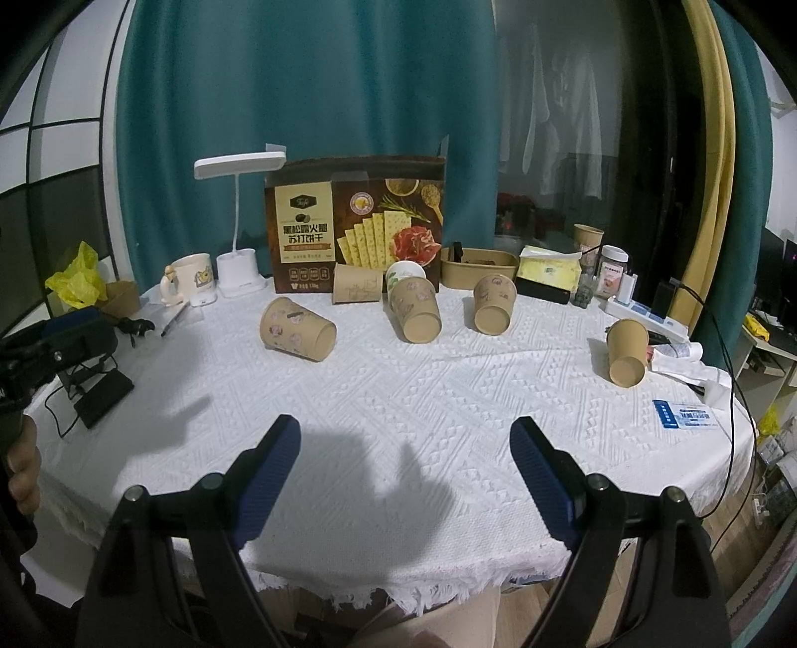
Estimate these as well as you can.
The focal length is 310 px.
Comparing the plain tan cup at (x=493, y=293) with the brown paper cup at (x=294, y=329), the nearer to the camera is the brown paper cup.
